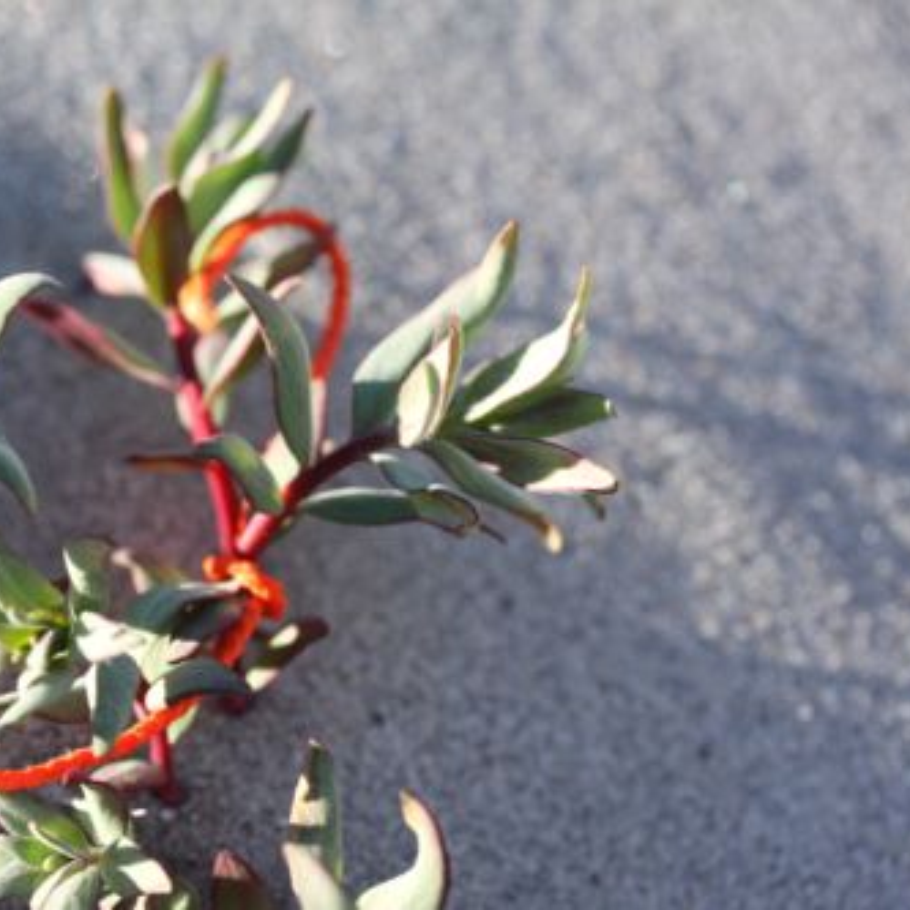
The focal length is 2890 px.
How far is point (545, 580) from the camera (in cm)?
43.2
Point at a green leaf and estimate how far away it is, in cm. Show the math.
Location: (424, 329)
Edges: (353, 433), (515, 225)
Size in pixels = √((515 - 353)² + (433 - 225)²) = 264 px
Actual size ≈ 3.5 cm
Depth = focal length × actual size / size in pixels = 2890 × 3.5 / 264 = 38.3 cm
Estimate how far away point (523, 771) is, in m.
0.412
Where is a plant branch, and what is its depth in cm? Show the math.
Location: (304, 490)
Edges: (236, 550), (386, 433)
Size in pixels = √((386 - 236)² + (550 - 433)²) = 190 px
Actual size ≈ 2.5 cm
Depth = focal length × actual size / size in pixels = 2890 × 2.5 / 190 = 38.0 cm
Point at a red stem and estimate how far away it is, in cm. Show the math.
Location: (203, 430)
Edges: (173, 310), (233, 550)
Size in pixels = √((233 - 173)² + (550 - 310)²) = 247 px
Actual size ≈ 3.5 cm
Depth = focal length × actual size / size in pixels = 2890 × 3.5 / 247 = 41.0 cm
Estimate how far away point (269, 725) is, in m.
0.409
